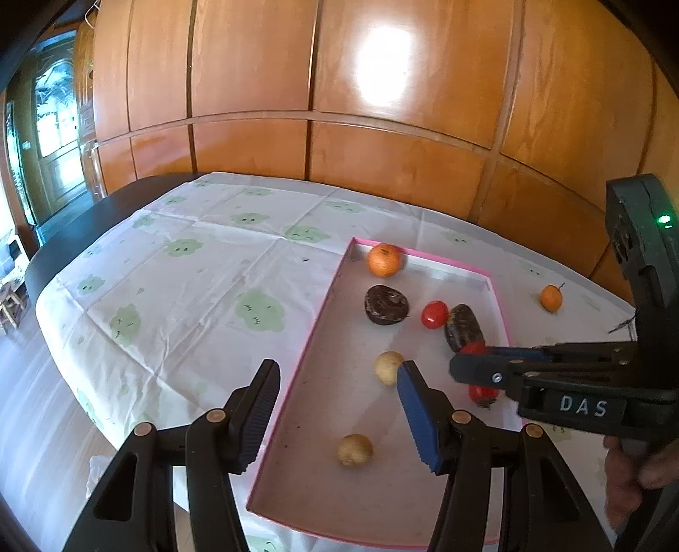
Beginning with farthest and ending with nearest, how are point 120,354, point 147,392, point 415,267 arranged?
point 415,267
point 120,354
point 147,392

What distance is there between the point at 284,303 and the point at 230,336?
6.7 cm

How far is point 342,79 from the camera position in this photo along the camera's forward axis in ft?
1.27

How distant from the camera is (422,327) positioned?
0.838 feet

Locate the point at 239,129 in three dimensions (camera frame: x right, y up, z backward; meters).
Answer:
(-0.243, 0.410, -0.516)

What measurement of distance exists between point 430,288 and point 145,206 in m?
0.59

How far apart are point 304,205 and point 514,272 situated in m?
0.38

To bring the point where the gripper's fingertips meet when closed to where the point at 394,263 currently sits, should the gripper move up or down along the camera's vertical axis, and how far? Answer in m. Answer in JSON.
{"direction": "up", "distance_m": 0.071}

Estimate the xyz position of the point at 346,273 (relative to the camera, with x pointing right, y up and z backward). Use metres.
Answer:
(0.010, 0.026, -0.300)

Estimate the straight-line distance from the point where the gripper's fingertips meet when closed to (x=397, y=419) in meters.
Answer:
0.09

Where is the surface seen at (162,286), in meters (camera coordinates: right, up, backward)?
(-0.218, 0.011, -0.271)

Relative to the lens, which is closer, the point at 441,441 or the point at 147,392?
the point at 441,441

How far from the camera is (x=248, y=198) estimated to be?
45.9 centimetres

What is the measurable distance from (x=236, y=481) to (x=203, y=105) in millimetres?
774

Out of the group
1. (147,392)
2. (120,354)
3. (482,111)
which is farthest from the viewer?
(482,111)

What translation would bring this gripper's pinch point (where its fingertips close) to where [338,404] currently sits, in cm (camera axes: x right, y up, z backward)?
(0.1, -4.9, -5.9)

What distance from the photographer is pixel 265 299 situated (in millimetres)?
271

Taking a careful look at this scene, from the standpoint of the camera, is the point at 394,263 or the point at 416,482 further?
the point at 394,263

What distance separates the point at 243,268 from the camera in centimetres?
30.5

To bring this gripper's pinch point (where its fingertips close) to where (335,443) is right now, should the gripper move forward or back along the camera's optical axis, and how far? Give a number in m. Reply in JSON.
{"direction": "forward", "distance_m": 0.036}

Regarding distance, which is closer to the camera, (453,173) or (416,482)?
(416,482)

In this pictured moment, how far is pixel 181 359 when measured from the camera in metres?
0.20

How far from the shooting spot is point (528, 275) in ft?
1.21

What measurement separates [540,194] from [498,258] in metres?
0.20

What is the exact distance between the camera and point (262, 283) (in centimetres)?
28.8

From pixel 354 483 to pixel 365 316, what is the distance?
15.7cm

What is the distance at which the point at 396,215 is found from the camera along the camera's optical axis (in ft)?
1.47
